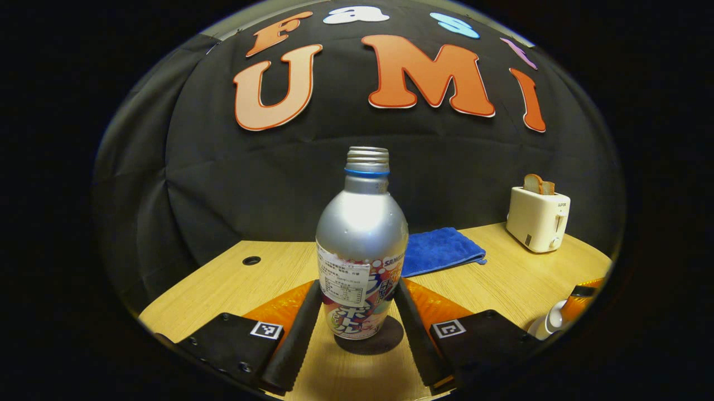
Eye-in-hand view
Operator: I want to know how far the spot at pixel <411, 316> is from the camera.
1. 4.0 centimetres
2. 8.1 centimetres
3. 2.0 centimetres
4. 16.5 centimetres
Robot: 2
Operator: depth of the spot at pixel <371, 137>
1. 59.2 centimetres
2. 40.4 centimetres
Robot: 2
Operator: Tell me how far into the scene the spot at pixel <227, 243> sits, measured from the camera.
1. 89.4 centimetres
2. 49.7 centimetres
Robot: 2
